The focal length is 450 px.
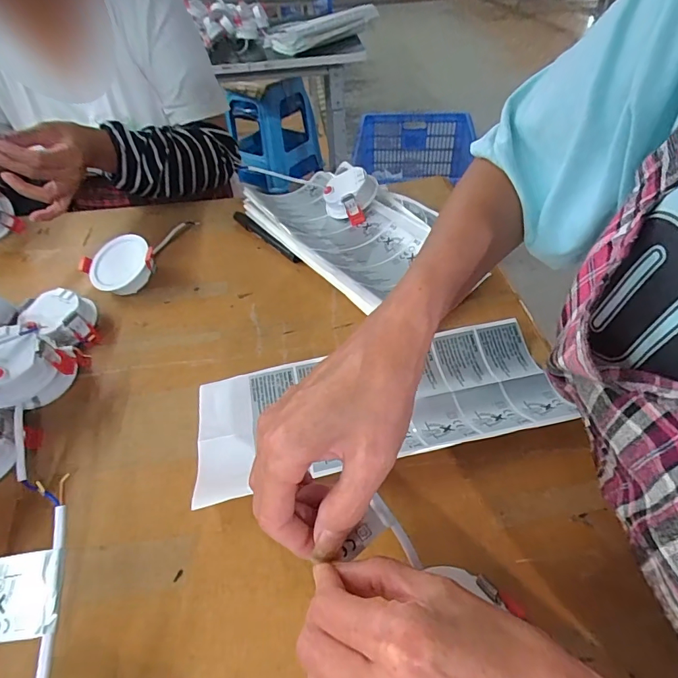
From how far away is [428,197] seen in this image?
674mm

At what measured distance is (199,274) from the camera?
521 millimetres

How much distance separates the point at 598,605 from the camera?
25.8 centimetres

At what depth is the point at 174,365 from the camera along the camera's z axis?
1.397 ft

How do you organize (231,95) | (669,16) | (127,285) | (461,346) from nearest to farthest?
(669,16), (461,346), (127,285), (231,95)

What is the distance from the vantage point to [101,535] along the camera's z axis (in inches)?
12.18

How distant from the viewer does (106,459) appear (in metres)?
0.352

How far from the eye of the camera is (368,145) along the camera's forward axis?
87.19 inches

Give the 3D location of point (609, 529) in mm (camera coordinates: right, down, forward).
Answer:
(174, 123, 289)

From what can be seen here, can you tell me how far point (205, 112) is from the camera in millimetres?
709

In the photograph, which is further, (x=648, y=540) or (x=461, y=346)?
(x=461, y=346)

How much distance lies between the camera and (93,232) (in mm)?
613

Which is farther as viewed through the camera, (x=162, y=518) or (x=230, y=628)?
(x=162, y=518)

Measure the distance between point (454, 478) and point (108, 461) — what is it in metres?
0.266

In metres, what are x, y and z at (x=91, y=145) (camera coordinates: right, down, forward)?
(-0.333, -0.261, 0.603)

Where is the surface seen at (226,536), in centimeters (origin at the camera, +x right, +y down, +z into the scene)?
(-7.6, 13.4, 30.4)

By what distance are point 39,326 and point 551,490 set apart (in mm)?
468

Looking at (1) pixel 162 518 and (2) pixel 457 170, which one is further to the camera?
(2) pixel 457 170

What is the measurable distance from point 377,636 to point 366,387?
3.87 inches

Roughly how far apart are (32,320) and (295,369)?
10.48 inches

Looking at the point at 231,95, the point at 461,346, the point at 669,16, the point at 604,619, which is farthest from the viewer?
the point at 231,95

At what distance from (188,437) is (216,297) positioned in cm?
18.3

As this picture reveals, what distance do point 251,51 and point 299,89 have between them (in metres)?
0.835
